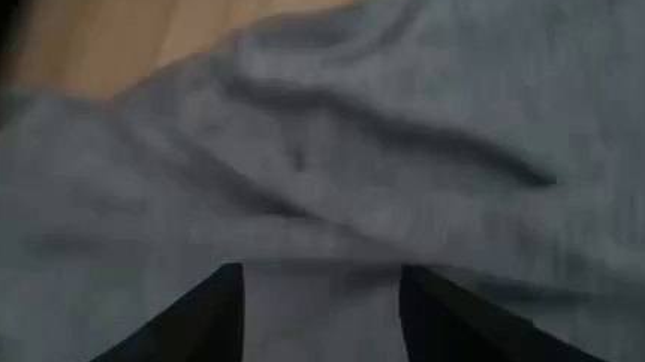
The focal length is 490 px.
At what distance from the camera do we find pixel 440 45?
0.18 metres

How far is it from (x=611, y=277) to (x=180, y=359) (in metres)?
0.12

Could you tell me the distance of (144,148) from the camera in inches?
8.70

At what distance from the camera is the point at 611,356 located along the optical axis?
0.13 m

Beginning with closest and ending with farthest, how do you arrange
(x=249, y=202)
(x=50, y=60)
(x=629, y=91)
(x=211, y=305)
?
(x=211, y=305), (x=629, y=91), (x=249, y=202), (x=50, y=60)

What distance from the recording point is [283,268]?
174 millimetres

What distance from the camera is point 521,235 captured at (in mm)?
150

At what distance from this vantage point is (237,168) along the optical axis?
0.20 meters

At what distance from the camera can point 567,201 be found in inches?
5.85

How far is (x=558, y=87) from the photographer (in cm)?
16.3

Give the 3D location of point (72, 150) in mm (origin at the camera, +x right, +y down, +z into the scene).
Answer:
(-126, -16, 235)

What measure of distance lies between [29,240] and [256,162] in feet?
0.42

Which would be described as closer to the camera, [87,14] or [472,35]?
[472,35]

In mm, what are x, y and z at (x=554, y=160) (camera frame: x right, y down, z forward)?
(71, -6, 155)

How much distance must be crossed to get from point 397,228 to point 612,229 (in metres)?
0.06

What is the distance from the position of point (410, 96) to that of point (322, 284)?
7.5 centimetres

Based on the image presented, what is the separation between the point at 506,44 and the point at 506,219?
2.49 inches

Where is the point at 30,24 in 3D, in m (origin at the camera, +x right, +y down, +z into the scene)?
(-0.181, -0.097, 0.290)

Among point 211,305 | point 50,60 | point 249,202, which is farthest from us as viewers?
point 50,60

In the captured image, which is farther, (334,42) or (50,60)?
(50,60)

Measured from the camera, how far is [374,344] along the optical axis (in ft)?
0.51

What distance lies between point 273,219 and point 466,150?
0.241 feet

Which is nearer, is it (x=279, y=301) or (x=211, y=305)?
(x=211, y=305)
